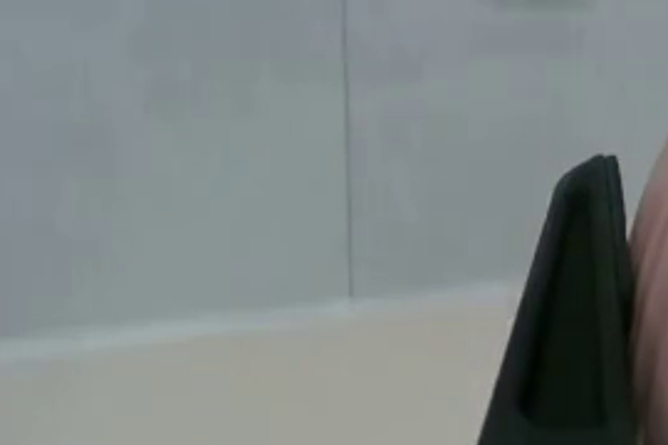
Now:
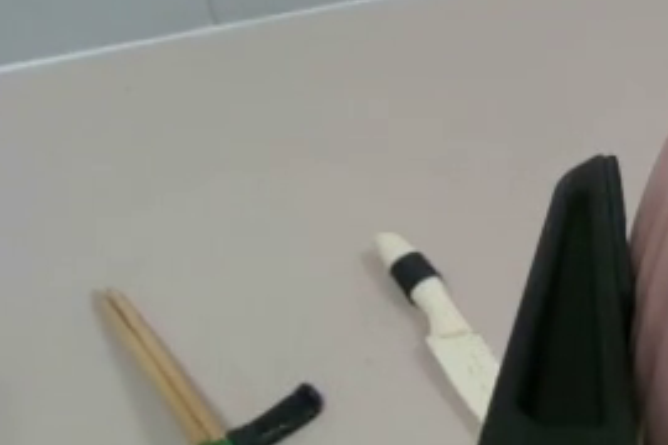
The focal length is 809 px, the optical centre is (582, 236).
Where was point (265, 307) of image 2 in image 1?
out of view
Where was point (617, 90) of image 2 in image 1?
out of view
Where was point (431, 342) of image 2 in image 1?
out of view
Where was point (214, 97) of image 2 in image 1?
[333, 393]
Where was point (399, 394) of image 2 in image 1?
out of view
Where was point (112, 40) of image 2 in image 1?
[237, 305]
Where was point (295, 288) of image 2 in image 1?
out of view
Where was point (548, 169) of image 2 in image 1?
out of view
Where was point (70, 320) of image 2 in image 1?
out of view
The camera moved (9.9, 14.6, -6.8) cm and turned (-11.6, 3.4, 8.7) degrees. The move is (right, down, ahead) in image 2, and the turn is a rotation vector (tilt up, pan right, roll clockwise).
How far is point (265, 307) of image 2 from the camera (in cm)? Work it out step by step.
Match in image 1: out of view, so can't triangulate
Estimated depth ~ 49.1 cm
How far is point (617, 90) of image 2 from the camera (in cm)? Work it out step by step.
Match in image 1: out of view, so can't triangulate
Estimated depth ~ 73.1 cm
